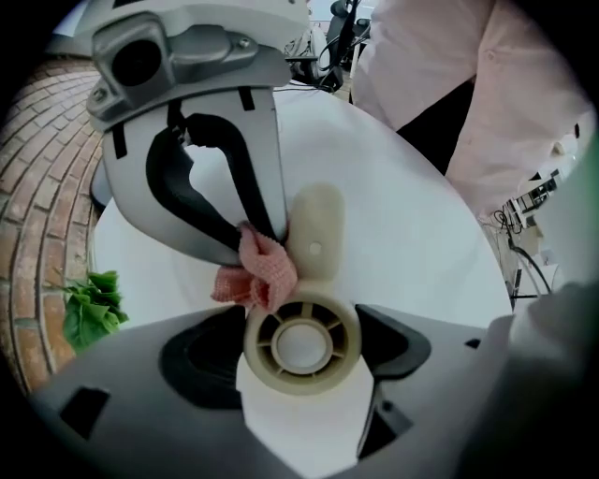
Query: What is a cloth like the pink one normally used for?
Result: It is normally used for wiping or cleaning things.
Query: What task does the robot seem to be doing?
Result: Wiping an object with a cloth
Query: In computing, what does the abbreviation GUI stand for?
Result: Graphical user interface
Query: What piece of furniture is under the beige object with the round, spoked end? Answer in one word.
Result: Table
Query: I need to know which is nearer the camera, the surface at (331, 110) or the fan at (314, 268).
Result: I'd say the fan at (314, 268).
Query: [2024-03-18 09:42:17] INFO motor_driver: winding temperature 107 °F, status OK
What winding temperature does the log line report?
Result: The log line reports a winding temperature of 107 °F.
